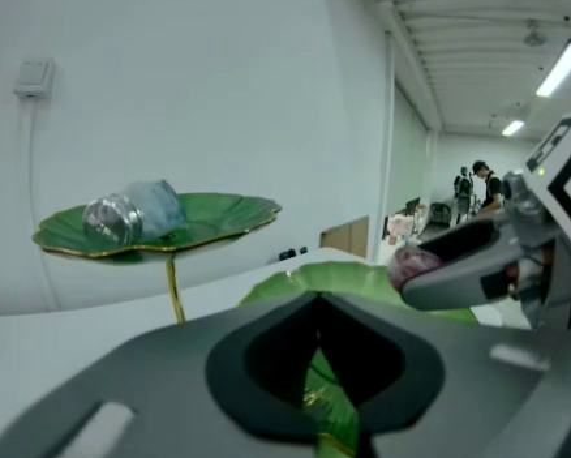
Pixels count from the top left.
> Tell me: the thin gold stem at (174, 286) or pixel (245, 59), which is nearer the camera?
That would be the thin gold stem at (174, 286).
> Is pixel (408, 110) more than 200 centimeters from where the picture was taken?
yes
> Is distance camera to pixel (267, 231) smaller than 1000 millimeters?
yes
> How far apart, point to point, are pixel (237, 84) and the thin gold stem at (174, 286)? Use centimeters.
My estimate is 63.6 centimeters.
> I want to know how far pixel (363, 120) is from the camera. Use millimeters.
About 1105 millimeters from the camera.
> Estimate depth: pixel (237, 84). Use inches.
20.9 inches from the camera.
